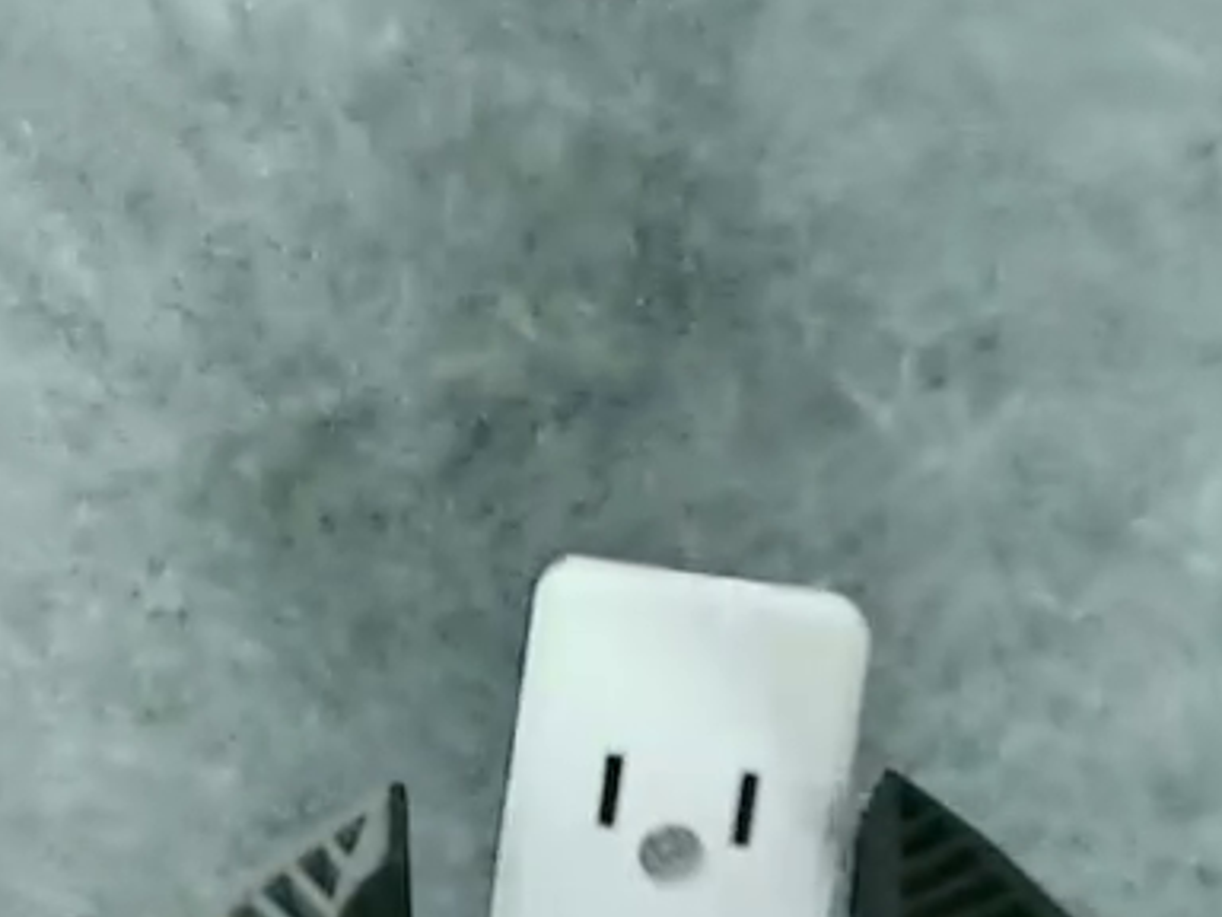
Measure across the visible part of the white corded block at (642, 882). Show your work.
Actual size: about 2.9 cm
Edges: (496, 862), (827, 908)
Size in the image = sqrt((827 - 496)^2 + (908 - 862)^2) = 334 px
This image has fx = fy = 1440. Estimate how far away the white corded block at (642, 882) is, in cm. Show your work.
Distance from the camera = focal length * actual size / size in the image = 1440 * 2.9 / 334 = 12.5 cm
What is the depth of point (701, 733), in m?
0.123
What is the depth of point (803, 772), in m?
0.123
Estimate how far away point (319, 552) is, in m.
0.129
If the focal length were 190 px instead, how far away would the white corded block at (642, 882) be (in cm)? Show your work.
Distance from the camera = focal length * actual size / size in the image = 190 * 2.9 / 334 = 1.6 cm
